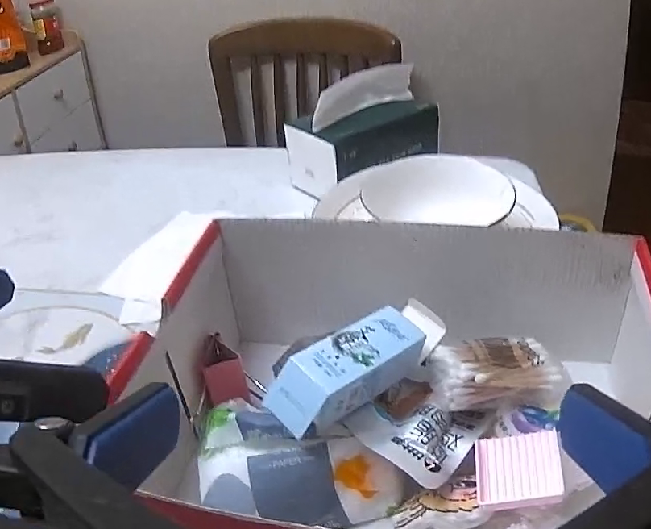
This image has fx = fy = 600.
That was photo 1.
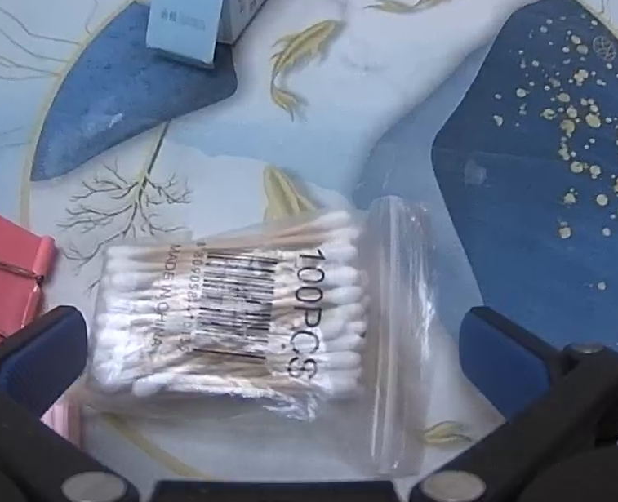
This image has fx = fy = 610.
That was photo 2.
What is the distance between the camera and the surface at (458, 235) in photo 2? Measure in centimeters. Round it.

19

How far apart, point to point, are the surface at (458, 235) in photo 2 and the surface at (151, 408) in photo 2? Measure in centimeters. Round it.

11

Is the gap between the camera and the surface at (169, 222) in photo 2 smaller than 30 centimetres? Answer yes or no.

yes

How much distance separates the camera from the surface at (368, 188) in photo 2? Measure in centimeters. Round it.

20

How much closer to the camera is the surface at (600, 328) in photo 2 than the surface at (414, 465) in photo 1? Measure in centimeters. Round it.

10

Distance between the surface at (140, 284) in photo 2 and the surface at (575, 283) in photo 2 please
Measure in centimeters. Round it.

13

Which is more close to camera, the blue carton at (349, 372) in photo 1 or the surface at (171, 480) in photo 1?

blue carton at (349, 372) in photo 1

